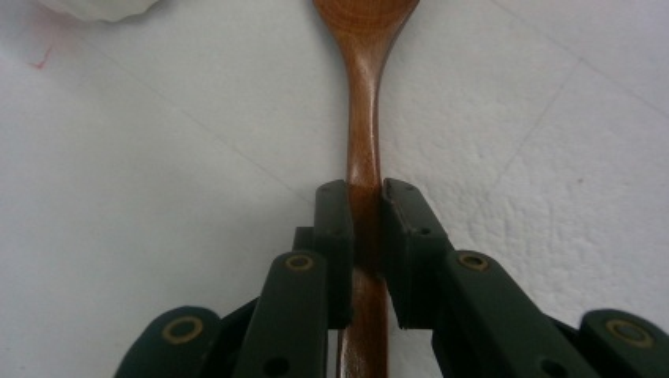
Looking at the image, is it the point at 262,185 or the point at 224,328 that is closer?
the point at 224,328

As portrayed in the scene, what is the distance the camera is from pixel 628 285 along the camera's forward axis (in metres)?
0.11

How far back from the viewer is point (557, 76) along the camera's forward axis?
0.375 feet

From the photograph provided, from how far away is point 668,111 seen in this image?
0.11 meters

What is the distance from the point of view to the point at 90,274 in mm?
113

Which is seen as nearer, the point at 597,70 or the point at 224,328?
the point at 224,328

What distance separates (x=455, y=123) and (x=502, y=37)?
0.112ft

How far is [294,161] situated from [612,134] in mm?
107

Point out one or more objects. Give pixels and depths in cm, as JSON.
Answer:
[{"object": "spoon", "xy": [363, 118], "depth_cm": 9.7}]

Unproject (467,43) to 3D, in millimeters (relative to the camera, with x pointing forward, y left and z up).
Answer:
(115, -45, 49)

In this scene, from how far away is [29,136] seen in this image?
0.378 ft

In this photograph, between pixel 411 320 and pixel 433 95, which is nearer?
pixel 411 320

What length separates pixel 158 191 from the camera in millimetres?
114

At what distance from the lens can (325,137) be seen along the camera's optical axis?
11.4cm

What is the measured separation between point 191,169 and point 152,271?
0.04 meters

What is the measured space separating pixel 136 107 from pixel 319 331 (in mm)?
103

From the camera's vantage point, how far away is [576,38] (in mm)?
115

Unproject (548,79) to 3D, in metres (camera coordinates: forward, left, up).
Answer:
(0.114, -0.072, 0.037)
